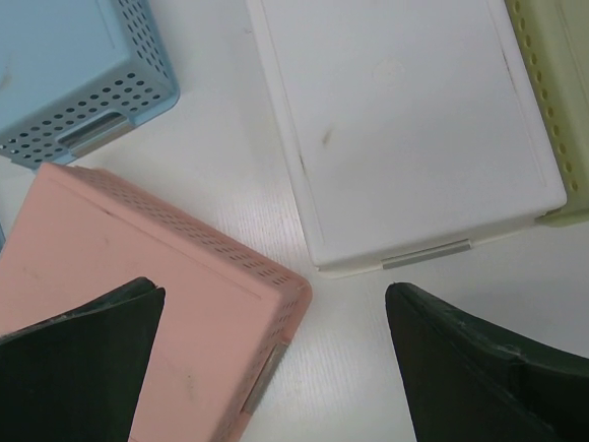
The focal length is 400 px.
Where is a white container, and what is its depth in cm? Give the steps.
Position in the image: (419, 156)
Edge pixels: (284, 143), (528, 81)
Size in pixels = sqrt((528 - 284)^2 + (143 - 81)^2) = 252 px
True size ≈ 18.8 cm
Depth = focal length * true size / size in pixels = 400 * 18.8 / 252 = 29.8 cm
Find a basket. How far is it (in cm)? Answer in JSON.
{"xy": [61, 76], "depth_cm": 37.3}
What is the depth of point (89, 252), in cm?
35.7
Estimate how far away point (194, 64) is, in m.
0.438
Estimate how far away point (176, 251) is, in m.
0.341
